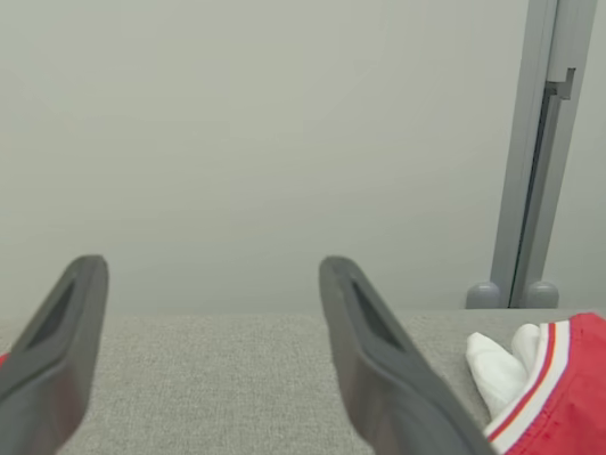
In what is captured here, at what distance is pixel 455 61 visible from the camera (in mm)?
640

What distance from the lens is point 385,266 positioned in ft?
2.39

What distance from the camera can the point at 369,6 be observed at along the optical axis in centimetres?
61.3

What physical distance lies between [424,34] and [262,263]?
0.33 metres

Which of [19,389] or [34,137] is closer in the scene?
[19,389]

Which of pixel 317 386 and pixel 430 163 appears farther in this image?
pixel 430 163

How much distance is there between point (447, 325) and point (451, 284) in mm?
329

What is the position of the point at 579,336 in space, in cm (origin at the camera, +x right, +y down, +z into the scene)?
(15.3, 6.2, 33.0)

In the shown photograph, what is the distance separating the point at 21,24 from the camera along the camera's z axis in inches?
23.57

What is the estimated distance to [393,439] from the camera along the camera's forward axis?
7.4cm

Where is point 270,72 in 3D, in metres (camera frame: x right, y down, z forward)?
(-0.038, -0.175, 0.633)

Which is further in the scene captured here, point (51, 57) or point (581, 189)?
point (581, 189)

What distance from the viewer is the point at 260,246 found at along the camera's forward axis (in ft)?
2.34

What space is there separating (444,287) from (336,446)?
48.2cm

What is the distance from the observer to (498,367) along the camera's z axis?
0.34 m

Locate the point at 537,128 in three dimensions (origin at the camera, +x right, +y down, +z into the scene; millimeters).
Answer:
(267, -113, 680)

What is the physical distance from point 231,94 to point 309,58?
3.76 inches

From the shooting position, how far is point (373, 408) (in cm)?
8.1

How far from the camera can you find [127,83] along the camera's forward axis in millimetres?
630

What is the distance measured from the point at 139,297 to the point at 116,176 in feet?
0.56

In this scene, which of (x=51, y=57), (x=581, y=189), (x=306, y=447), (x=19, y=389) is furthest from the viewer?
(x=581, y=189)

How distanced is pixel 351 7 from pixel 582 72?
26.5cm

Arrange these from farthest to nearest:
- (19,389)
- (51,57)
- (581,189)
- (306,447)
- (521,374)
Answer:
(581,189), (51,57), (521,374), (306,447), (19,389)
